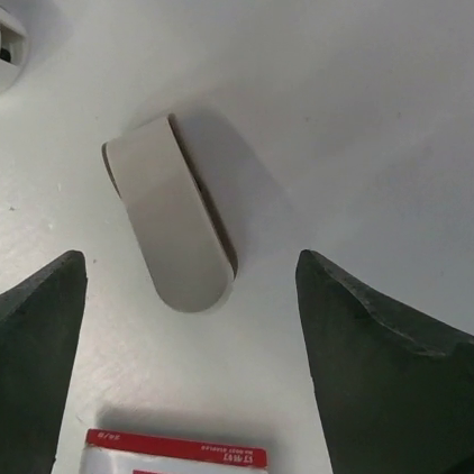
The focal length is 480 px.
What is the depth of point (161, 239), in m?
0.16
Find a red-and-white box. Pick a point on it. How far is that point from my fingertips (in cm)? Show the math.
Where the fingertips would meet: pixel (190, 260), depth ≈ 14.9 cm
Red-and-white box: pixel (120, 452), depth ≈ 17.2 cm
Ahead = object depth - fingertip depth = 17.2 - 14.9 = 2.3 cm
Right of the fingertips ≈ -2.5 cm
Down from the fingertips ≈ 7.1 cm
Total distance = √(ahead² + right² + down²) = √(2.3² + (-2.5)² + 7.1²) = 7.9 cm
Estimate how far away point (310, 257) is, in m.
0.14
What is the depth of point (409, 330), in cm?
8.5
